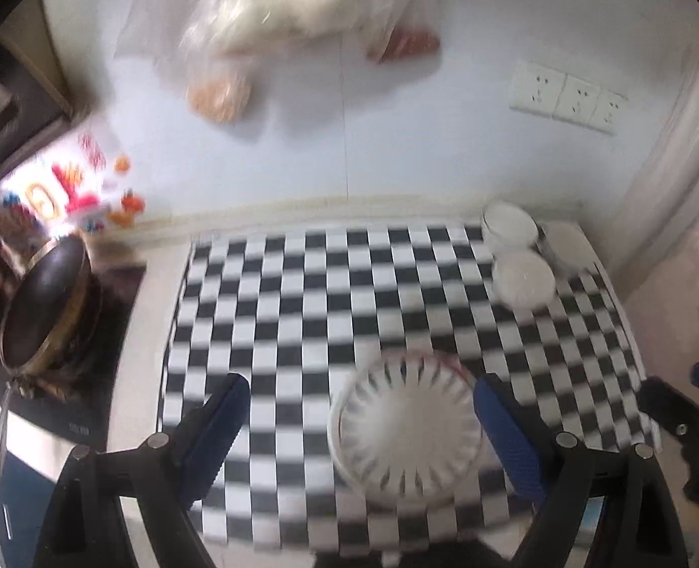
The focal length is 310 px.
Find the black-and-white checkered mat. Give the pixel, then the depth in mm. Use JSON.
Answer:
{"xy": [308, 299], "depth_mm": 506}

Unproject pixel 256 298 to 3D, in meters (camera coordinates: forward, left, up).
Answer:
(0.512, 0.158, -0.024)

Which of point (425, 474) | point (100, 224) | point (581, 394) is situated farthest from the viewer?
point (100, 224)

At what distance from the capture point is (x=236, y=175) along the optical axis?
1.698 feet

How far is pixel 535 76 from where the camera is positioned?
34.5cm

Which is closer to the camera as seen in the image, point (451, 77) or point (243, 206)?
point (451, 77)

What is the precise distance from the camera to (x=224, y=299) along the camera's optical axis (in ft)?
1.684

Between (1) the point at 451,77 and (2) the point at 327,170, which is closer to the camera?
(1) the point at 451,77

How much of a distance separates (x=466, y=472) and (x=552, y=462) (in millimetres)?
355

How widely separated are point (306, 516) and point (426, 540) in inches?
6.50

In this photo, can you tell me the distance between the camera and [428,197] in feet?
1.917

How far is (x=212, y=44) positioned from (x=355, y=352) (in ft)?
1.436

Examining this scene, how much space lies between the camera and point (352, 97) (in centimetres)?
40.6

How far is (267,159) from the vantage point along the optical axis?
0.496 meters

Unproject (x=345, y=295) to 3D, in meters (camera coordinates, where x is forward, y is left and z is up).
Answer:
(0.507, 0.006, -0.019)

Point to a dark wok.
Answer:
(44, 310)

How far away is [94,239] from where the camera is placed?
0.585 meters

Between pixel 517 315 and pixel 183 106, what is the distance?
2.142 feet

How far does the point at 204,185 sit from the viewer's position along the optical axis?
0.527 m
